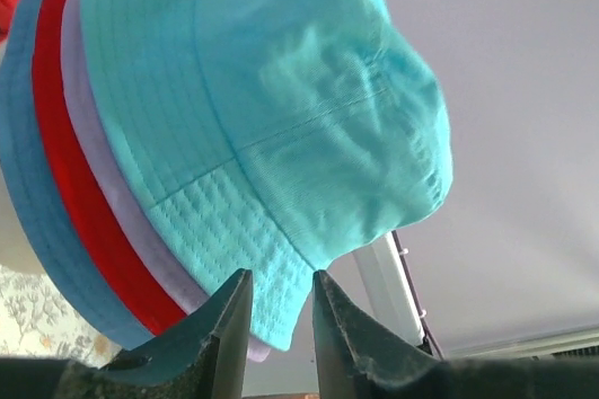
Operator: How far apart are the fingertips and the blue hat near [276, 121]?
Robot: approximately 0.076 metres
